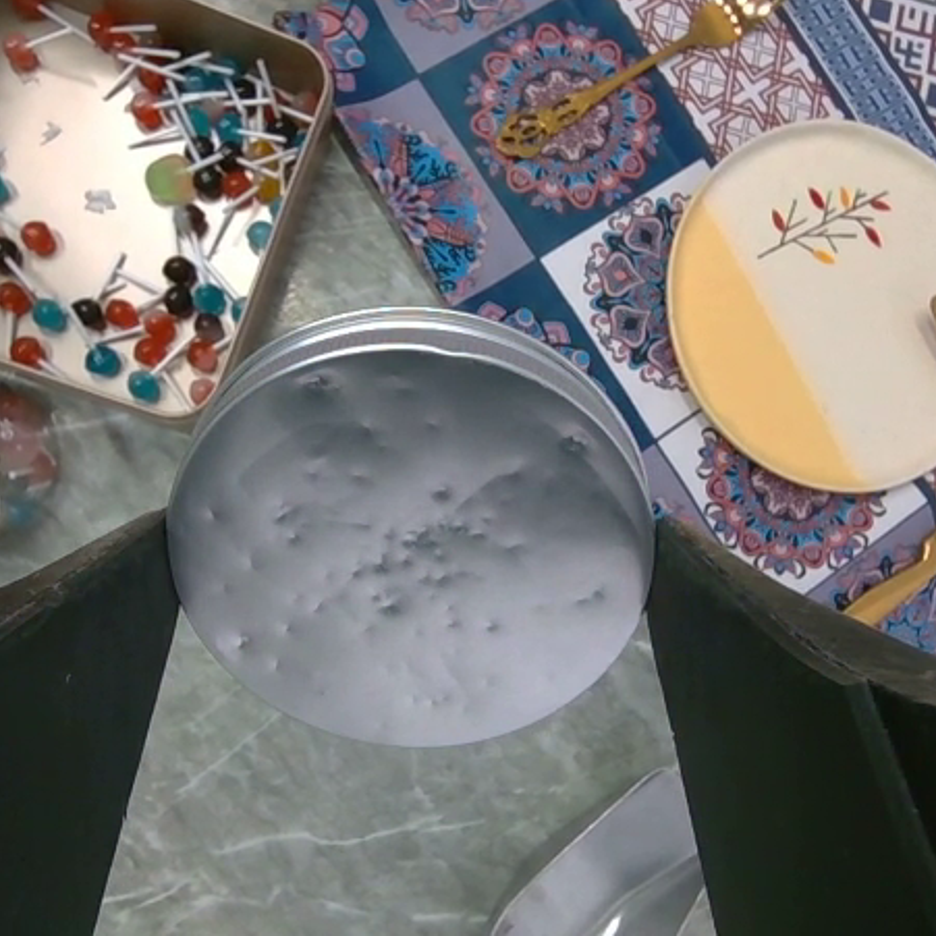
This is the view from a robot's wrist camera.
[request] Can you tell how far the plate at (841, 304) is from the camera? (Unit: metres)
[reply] Roughly 0.453 m from the viewpoint.
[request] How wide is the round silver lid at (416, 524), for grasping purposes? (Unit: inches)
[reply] Around 3.2 in, I'd say.
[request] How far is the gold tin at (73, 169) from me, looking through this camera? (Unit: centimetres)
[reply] Close to 40.2 cm.
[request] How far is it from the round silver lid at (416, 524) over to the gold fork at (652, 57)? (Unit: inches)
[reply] Roughly 16.1 in.
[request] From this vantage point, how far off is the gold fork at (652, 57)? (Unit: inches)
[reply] Depth: 17.8 in.
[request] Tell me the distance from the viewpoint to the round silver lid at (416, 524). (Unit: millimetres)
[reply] 133 mm.
